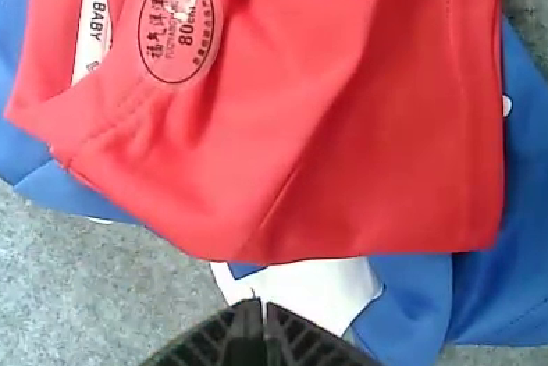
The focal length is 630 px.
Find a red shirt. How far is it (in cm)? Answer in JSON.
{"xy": [316, 82], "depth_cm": 16.9}
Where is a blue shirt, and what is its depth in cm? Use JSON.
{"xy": [525, 265], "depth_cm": 22.7}
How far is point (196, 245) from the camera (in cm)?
16.6
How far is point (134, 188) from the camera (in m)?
0.167
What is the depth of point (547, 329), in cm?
22.8
